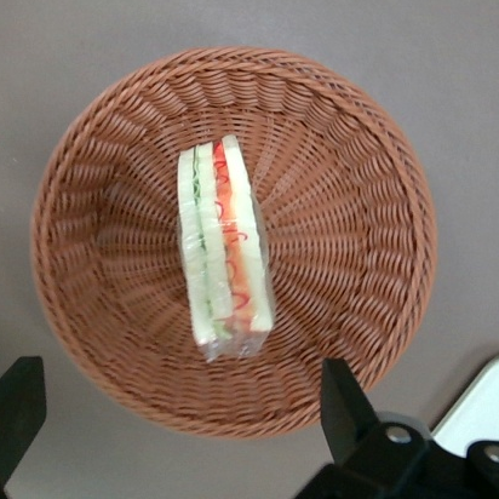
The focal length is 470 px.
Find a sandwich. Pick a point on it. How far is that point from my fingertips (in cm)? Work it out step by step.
Where the fingertips would meet: at (186, 365), depth: about 16.3 cm
Sandwich: at (223, 251), depth: about 29.0 cm
Forward = object depth - fingertip depth = 29.0 - 16.3 = 12.7 cm
Right of the fingertips: about 1.3 cm
Down from the fingertips: about -3.0 cm
Straight-line distance = sqrt(forward^2 + right^2 + down^2) = sqrt(12.7^2 + 1.3^2 + (-3.0)^2) = 13.1 cm
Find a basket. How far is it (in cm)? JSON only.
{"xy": [339, 221], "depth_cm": 37.1}
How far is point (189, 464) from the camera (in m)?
0.43
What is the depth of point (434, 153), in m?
0.38
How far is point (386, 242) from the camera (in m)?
0.36
